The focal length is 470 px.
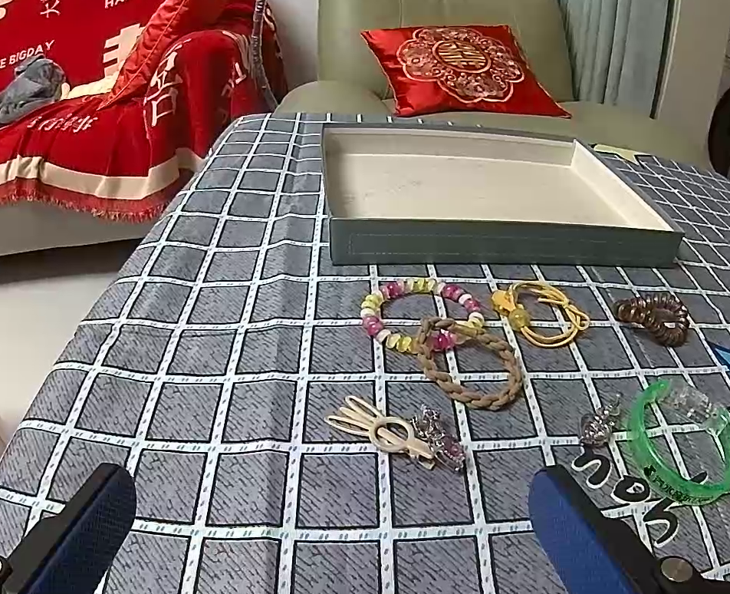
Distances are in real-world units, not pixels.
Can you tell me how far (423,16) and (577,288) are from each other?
117.9 centimetres

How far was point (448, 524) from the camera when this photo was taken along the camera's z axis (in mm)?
175

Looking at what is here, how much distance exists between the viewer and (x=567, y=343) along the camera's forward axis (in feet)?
0.867

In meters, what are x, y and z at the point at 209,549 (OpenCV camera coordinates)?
(-0.061, 0.100, 0.162)

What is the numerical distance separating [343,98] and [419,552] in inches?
34.50

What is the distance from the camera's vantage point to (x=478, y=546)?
0.167 m

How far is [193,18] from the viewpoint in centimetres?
95.1

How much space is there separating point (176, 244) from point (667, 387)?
341 mm

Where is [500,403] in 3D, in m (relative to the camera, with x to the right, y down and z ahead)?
(0.067, 0.051, 0.223)

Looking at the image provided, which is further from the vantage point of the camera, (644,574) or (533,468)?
(533,468)

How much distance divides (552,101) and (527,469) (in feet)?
3.510

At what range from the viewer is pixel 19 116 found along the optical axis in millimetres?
1030

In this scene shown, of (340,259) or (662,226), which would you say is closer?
(340,259)

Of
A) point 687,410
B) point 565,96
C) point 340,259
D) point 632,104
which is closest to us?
point 687,410

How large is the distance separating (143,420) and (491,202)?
32.2 cm

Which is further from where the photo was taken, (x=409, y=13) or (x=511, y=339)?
(x=409, y=13)

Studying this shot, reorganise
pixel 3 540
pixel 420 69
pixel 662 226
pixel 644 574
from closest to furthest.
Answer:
pixel 644 574, pixel 3 540, pixel 662 226, pixel 420 69

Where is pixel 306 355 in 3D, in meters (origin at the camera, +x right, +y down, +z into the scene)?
(-0.031, 0.031, 0.251)

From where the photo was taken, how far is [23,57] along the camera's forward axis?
3.916 feet

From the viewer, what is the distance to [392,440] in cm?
20.6

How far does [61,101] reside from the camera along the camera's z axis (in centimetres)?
111.8

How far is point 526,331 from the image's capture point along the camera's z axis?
26.5cm

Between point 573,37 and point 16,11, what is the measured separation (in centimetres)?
193.2
